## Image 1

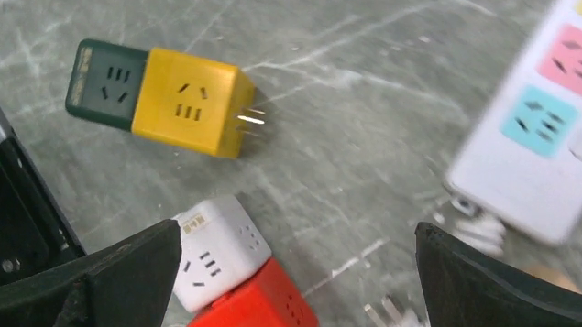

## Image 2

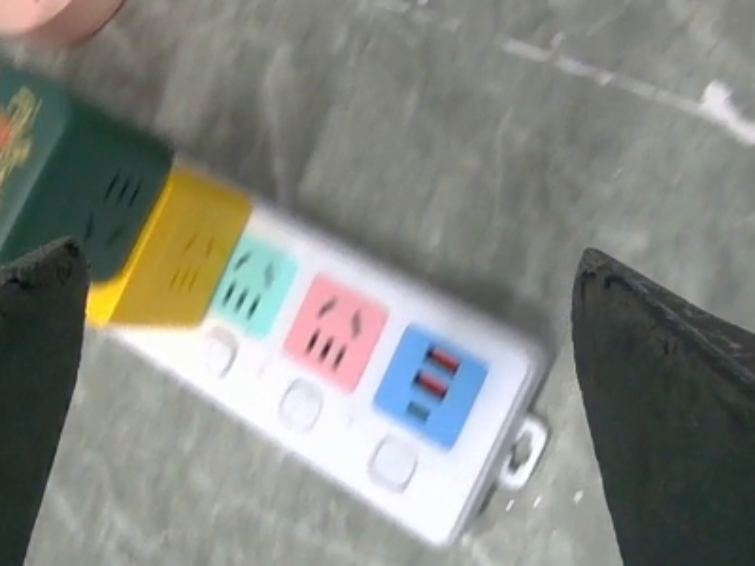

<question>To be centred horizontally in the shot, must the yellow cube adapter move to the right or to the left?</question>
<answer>right</answer>
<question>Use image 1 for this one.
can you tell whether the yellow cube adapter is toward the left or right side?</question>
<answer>left</answer>
